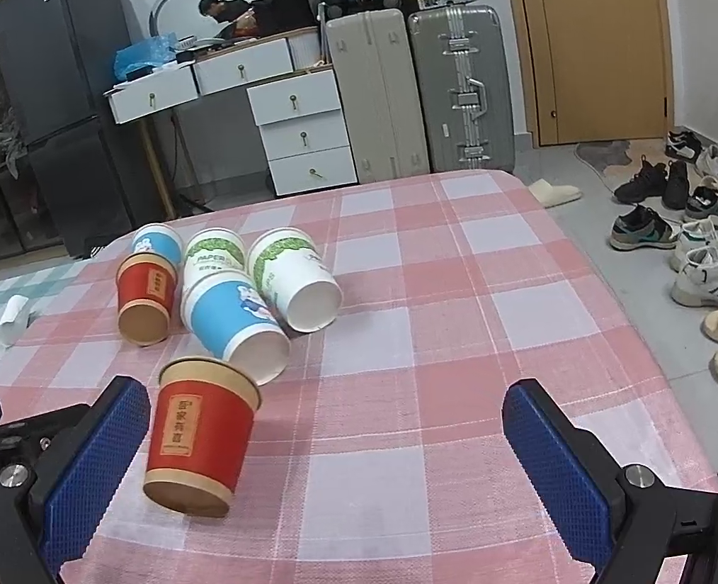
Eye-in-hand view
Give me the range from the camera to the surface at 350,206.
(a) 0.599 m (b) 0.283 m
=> a
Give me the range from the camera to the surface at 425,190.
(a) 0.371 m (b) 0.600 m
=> b
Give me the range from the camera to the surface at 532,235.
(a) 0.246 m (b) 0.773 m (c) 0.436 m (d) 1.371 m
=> c
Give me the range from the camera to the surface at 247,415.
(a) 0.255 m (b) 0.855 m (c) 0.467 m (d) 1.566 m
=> a
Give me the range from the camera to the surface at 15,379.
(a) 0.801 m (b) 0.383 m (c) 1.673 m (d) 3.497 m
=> b
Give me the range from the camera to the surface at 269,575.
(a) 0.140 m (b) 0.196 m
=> b
